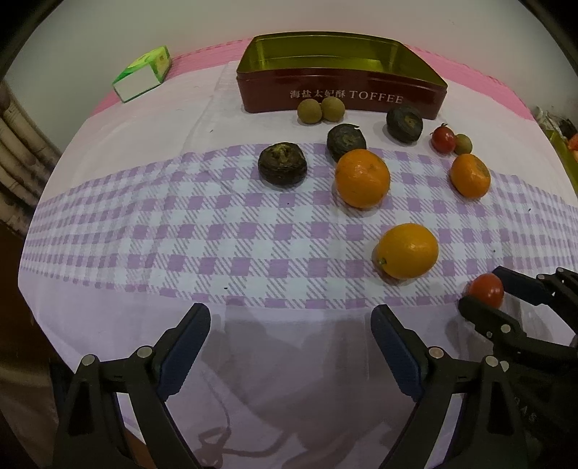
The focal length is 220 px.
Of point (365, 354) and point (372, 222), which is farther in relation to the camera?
point (372, 222)

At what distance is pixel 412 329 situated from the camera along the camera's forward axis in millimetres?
124

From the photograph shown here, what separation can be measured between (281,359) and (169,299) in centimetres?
9.0

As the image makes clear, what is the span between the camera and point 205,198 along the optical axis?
0.172 metres

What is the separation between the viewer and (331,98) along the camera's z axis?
0.592 ft

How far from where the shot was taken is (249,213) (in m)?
0.163

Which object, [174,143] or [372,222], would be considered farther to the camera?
[174,143]

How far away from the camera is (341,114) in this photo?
18.7 cm

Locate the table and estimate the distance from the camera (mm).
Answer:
(108, 325), 136 mm

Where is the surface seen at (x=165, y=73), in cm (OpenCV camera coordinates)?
(-25.9, -35.4, 30.5)

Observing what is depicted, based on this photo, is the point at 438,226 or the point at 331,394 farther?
the point at 438,226

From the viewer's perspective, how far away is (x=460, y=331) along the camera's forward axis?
0.387ft

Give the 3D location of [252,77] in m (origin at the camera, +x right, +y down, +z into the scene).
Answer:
(-0.037, -0.162, 0.169)

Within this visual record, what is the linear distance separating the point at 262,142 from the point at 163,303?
0.162 m

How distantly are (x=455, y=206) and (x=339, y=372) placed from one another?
16.4 centimetres

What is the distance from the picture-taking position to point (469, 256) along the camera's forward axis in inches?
5.41

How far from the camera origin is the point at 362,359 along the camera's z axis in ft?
0.396

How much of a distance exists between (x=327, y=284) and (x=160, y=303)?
12.1 cm
